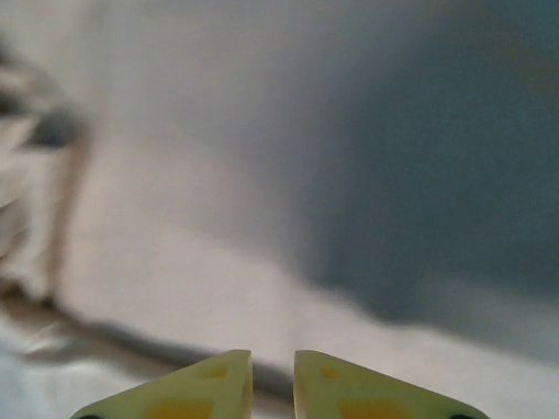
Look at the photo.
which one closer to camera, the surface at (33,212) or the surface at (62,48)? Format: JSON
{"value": "surface at (62,48)"}
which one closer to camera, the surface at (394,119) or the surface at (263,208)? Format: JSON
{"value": "surface at (394,119)"}
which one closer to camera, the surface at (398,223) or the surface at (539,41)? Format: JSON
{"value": "surface at (539,41)"}
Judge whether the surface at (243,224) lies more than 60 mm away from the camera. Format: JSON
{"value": true}
